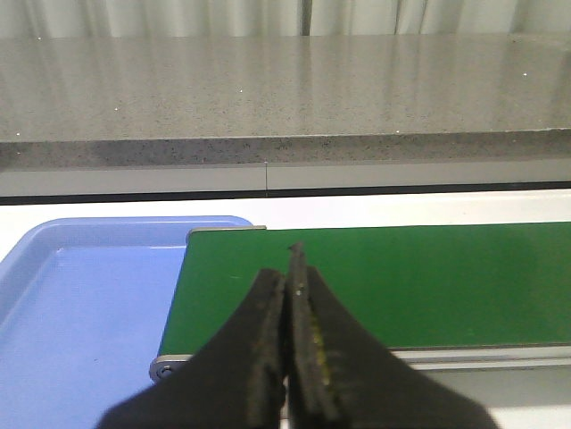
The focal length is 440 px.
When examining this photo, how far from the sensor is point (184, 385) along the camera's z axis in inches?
2.57

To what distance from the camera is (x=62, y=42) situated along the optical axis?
1053 mm

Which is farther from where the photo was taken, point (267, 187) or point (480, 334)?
point (267, 187)

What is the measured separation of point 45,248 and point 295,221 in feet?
0.977

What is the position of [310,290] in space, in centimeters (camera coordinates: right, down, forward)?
(0.5, 2.2, 10.0)

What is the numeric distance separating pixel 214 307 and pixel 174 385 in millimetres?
299

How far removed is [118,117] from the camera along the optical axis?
633 mm

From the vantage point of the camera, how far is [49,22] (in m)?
1.070

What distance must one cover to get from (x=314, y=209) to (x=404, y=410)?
21.18 inches

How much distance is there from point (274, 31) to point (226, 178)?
0.615 m

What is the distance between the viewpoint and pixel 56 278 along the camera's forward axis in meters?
0.481

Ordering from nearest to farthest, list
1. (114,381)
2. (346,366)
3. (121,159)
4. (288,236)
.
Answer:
(346,366) < (114,381) < (288,236) < (121,159)

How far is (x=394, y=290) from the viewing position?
1.204 feet

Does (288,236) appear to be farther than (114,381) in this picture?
Yes

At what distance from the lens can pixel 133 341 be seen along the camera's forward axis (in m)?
0.404

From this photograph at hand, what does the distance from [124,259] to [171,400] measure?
47.9 cm

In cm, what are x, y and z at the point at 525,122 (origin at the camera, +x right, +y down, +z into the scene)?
(31.9, -9.6, 59.0)

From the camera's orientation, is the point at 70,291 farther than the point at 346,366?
Yes

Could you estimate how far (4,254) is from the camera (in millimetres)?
514

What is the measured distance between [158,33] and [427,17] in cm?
66.3

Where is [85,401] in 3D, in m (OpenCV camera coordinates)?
(-0.161, 0.165, 0.353)

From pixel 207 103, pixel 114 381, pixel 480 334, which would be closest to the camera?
pixel 480 334

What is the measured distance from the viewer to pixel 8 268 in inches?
17.67
